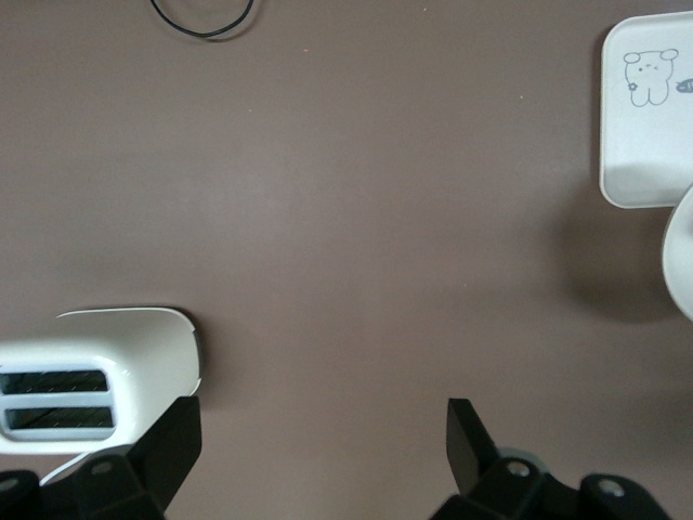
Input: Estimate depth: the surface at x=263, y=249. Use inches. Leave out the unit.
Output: 22.4
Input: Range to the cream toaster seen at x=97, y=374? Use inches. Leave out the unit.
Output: 18.9
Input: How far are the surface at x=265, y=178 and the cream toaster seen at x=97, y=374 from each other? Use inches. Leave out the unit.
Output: 12.2
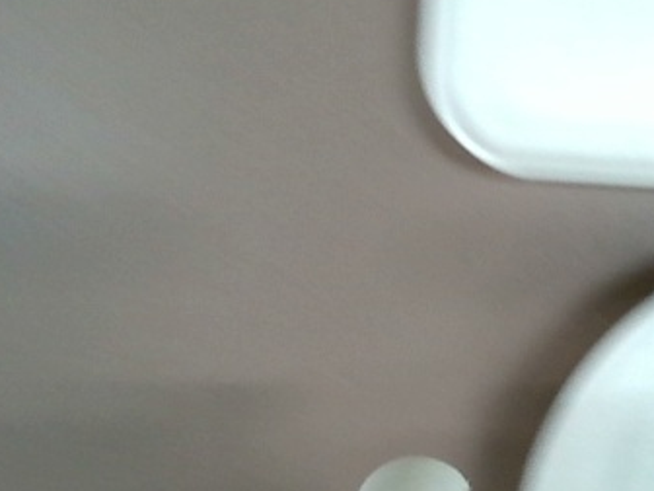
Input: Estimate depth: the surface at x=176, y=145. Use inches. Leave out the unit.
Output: 9.9
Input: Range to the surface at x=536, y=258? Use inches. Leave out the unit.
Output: 9.7
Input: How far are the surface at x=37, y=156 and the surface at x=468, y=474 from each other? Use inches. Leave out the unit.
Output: 6.8
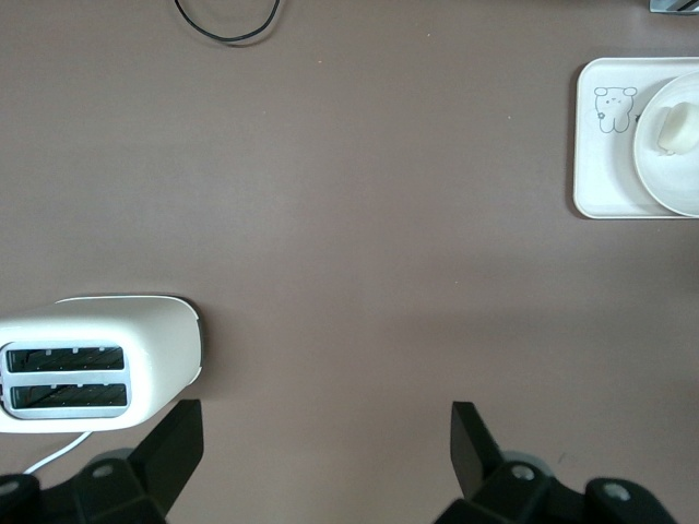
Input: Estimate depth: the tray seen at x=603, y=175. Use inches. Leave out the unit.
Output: 23.6
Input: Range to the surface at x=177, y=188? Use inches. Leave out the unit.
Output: 23.6
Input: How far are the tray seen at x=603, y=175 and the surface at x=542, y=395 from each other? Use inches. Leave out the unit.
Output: 13.1
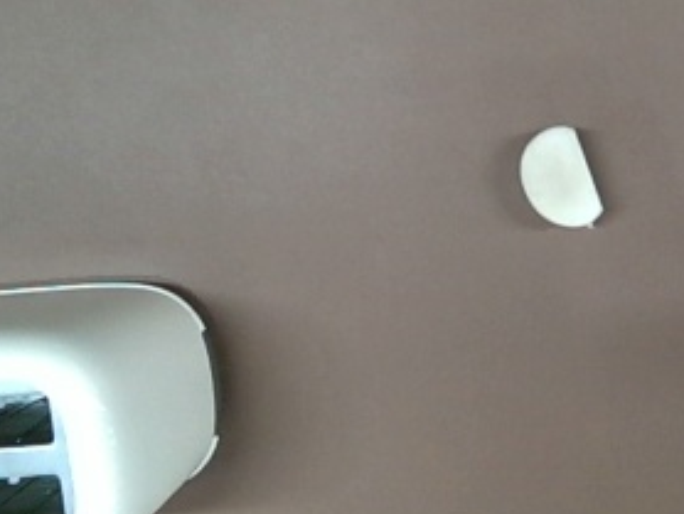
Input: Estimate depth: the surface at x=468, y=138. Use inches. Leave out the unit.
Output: 23.8
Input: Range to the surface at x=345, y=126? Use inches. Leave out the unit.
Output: 24.3
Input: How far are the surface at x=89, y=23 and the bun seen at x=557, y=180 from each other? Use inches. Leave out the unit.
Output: 12.3
